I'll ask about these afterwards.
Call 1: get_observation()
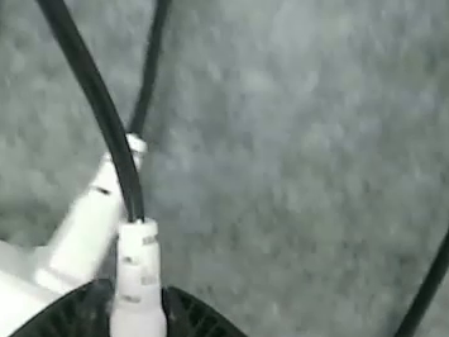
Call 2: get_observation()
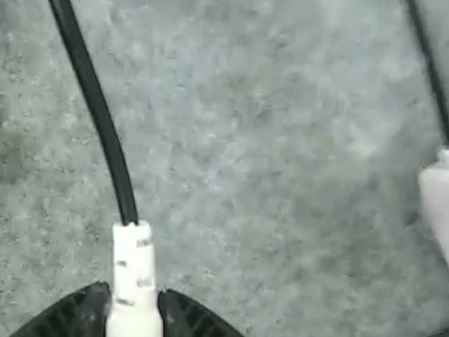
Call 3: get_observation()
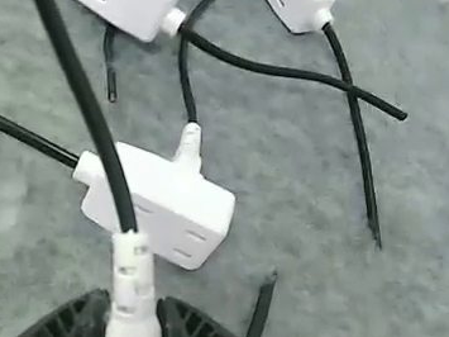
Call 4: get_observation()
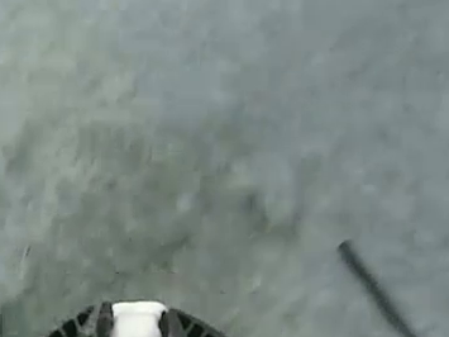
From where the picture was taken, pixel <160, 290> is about 25.3 cm away.
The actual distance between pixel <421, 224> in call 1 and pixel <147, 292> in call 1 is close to 7.5 cm.
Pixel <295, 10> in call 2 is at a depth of 21.5 cm.
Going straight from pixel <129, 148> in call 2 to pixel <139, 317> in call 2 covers 10.9 cm.
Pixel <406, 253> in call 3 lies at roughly 27.5 cm from the camera.
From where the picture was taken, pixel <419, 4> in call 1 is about 14.1 cm away.
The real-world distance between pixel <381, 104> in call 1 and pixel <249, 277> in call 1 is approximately 5.3 cm.
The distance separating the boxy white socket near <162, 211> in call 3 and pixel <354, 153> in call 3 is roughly 14.0 cm.
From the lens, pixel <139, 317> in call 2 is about 11.6 cm away.
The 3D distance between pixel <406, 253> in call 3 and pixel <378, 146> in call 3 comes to 6.3 cm.
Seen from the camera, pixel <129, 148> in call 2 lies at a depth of 21.7 cm.
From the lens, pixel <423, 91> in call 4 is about 34.0 cm away.
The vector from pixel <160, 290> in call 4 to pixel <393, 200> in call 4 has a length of 12.5 cm.
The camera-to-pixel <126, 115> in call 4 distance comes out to 31.4 cm.
